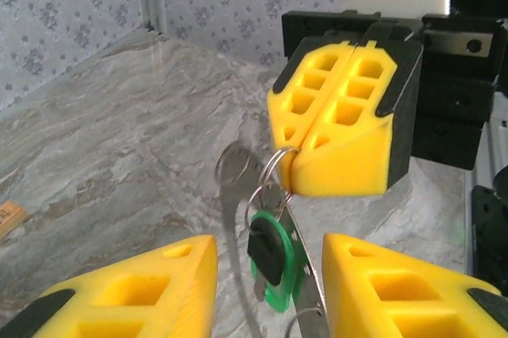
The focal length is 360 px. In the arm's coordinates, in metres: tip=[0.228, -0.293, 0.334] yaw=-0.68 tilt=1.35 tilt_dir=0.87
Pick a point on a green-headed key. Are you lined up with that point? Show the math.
Green-headed key: pixel (277, 292)
Spot straight below the gripper: below the picture
Error right in the picture ≈ 0.006 m
Error up in the picture ≈ 0.006 m
Picture right, in the arm's axes = (cos(yaw), sin(yaw)) = (cos(-0.68), sin(-0.68)) = (0.778, -0.629)
Picture up, in the arm's axes = (-sin(yaw), cos(yaw)) = (0.629, 0.778)
Move = error right · picture right + error up · picture up = 0.006 · (0.778, -0.629) + 0.006 · (0.629, 0.778) = (0.008, 0.001) m
Target = tip + move = (0.228, -0.293) + (0.008, 0.001) = (0.236, -0.292) m
Length of the move = √(0.008² + 0.001²) = 0.008 m
Lined up (within 0.02 m)? 0.008 < 0.02, so yes
